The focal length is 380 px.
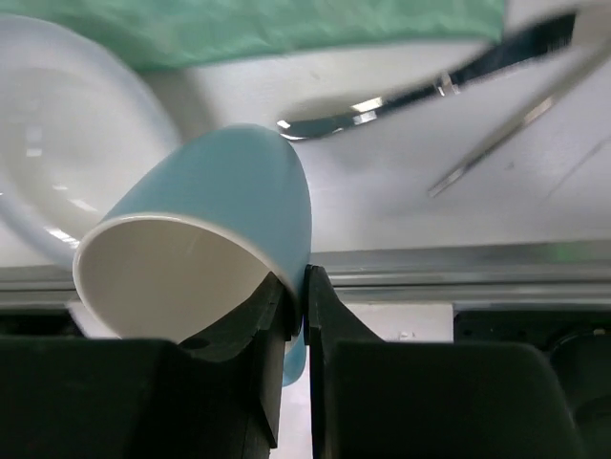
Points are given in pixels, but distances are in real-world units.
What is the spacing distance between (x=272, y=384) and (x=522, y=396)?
0.249ft

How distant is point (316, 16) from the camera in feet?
0.743

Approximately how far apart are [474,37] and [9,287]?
1.750 ft

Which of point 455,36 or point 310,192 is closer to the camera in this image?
point 455,36

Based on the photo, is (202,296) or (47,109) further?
(47,109)

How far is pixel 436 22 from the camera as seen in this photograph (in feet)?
0.695

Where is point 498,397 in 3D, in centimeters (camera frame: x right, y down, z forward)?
(1.5, 1.4, 3.0)

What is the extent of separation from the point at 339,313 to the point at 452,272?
228 millimetres

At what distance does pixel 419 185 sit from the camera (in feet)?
0.880

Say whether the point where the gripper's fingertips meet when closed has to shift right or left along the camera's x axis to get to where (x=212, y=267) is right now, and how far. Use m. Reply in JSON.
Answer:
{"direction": "left", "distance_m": 0.042}

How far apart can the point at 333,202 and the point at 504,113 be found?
13.0 cm

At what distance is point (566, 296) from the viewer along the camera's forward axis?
28.1 cm

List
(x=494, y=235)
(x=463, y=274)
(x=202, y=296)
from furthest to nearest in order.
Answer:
(x=463, y=274), (x=494, y=235), (x=202, y=296)

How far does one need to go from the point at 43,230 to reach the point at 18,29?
16.9 centimetres

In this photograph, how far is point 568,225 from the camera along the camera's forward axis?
0.258 meters

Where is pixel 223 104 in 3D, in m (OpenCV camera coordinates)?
(-0.065, -0.088, 0.271)

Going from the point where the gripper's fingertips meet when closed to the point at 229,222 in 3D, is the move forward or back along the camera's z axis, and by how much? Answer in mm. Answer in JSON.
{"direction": "back", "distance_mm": 38}

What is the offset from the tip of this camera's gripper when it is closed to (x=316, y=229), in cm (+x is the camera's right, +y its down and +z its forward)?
(0.8, -1.6, 15.6)

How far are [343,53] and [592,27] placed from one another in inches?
5.41

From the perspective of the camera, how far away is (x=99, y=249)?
0.425ft

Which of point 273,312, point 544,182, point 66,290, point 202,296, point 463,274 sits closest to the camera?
point 273,312

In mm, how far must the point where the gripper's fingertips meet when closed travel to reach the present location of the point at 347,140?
143

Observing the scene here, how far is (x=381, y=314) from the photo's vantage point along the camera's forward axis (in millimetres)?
323

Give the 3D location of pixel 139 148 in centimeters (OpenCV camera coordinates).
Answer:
(-14.1, -6.3, 30.2)

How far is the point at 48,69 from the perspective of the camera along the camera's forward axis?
0.867ft

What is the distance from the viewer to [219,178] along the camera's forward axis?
0.402 ft

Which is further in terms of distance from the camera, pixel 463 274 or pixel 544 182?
pixel 463 274
